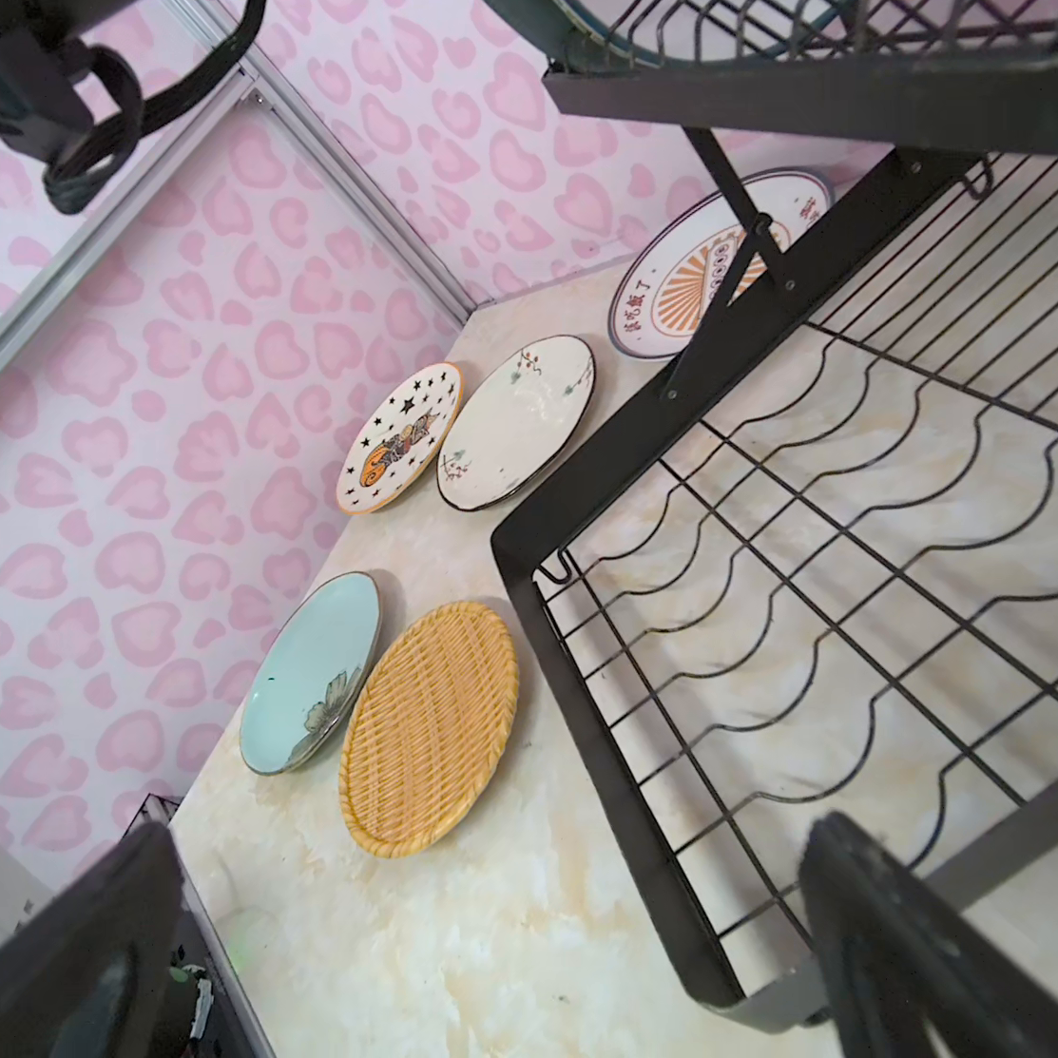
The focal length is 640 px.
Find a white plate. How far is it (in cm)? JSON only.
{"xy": [524, 410], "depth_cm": 65.3}
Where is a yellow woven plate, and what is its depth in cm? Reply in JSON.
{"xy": [435, 707], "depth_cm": 48.8}
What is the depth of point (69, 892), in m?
0.079
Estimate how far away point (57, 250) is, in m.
0.661
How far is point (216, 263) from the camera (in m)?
0.781
